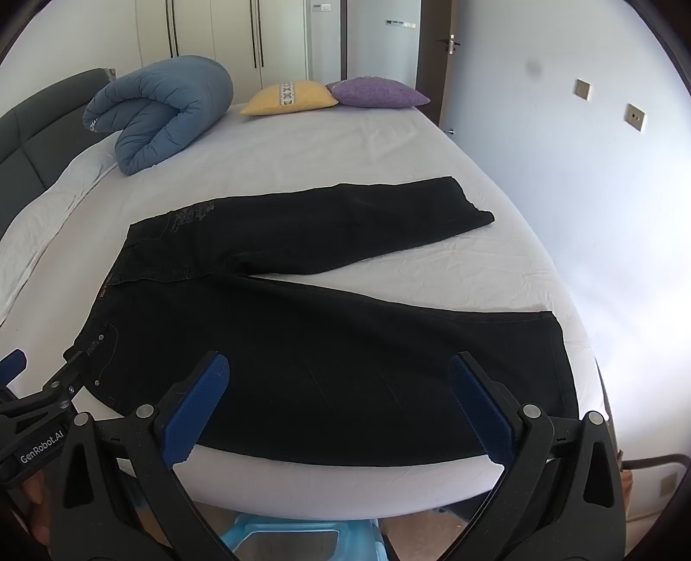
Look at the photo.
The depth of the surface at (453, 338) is 31.6 cm.
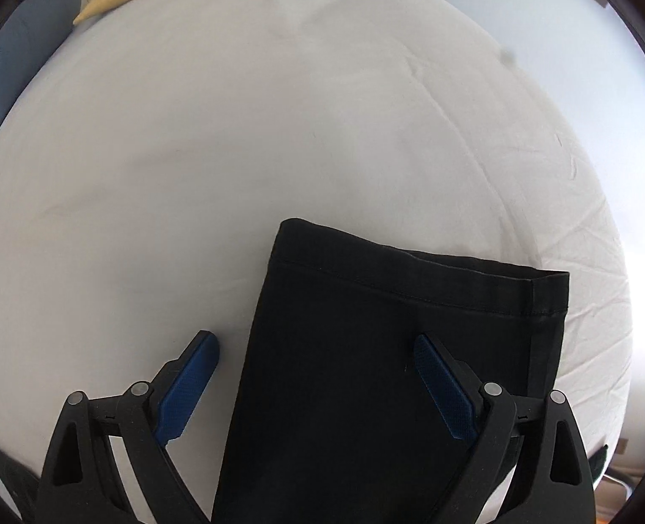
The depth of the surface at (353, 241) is 13.3 cm.
